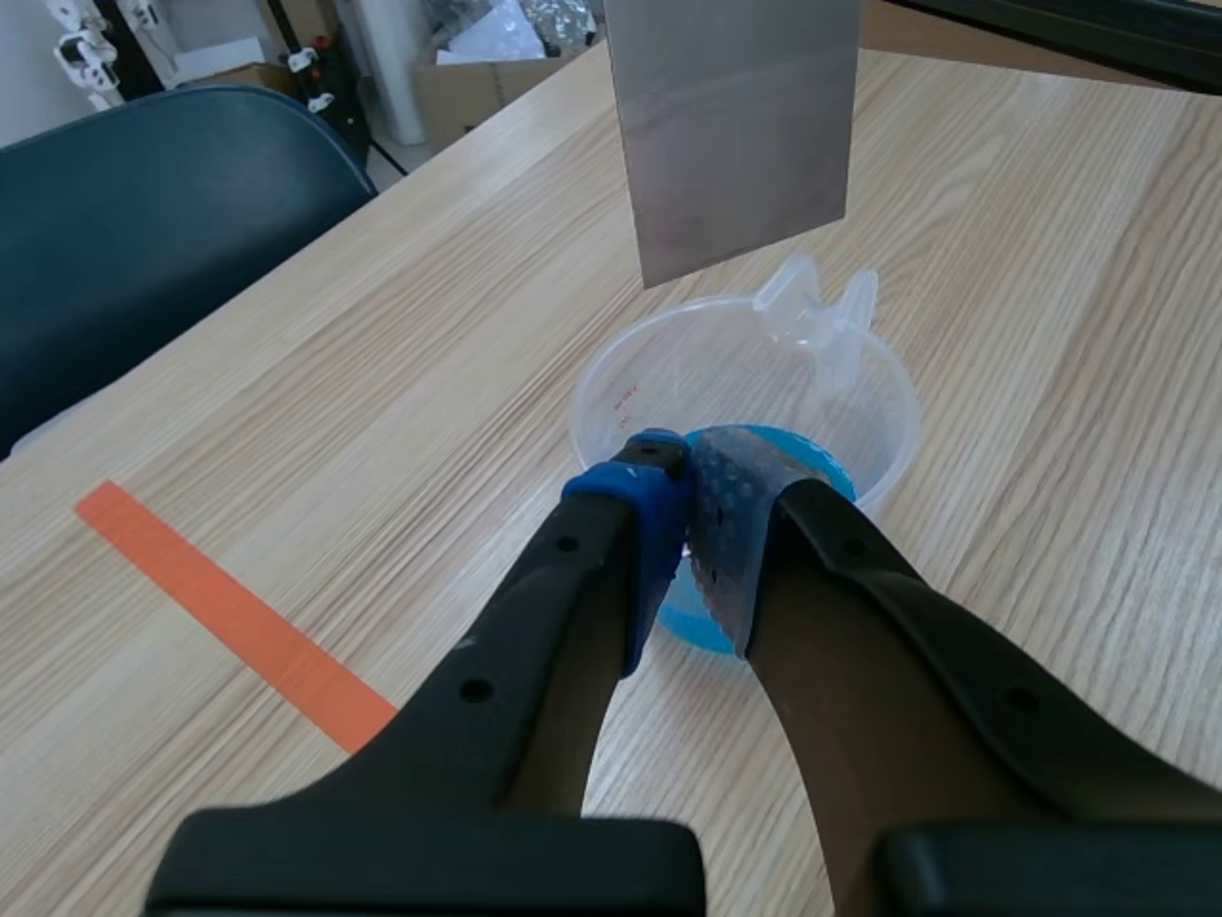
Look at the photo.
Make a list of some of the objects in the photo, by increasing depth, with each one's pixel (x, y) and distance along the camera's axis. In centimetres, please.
gray metal plate: [736, 115]; 12.7 cm
clear plastic measuring cup: [781, 358]; 24.3 cm
orange tape strip: [316, 682]; 26.3 cm
dark blue chair: [123, 230]; 45.1 cm
cardboard box: [272, 77]; 172.7 cm
cardboard box: [453, 100]; 195.4 cm

